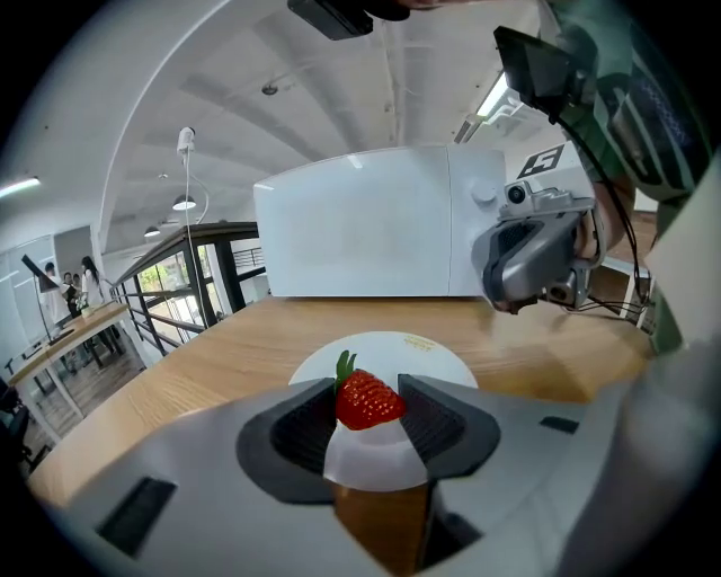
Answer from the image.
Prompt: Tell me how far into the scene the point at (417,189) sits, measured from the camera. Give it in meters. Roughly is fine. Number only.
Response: 0.23

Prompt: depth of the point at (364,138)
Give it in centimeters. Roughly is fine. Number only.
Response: 364

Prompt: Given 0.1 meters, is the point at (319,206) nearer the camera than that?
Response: nope

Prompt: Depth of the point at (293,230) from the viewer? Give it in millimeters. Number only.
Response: 288

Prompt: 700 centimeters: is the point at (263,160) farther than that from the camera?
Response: nope

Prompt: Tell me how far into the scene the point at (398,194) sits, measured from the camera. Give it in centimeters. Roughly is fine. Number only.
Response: 23

